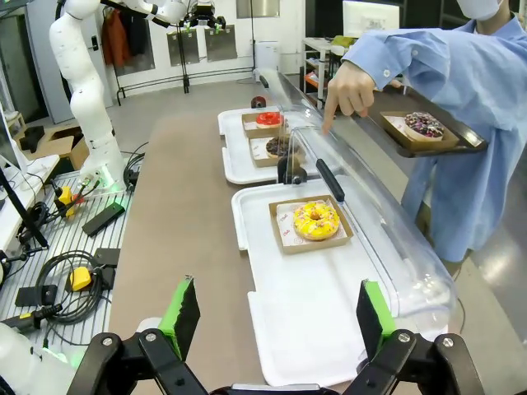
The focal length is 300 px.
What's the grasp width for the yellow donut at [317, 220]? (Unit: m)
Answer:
0.090
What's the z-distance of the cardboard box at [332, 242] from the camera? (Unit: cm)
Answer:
56.6
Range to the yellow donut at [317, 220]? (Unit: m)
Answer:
0.604
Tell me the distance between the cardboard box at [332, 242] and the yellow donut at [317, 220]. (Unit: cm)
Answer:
6.0
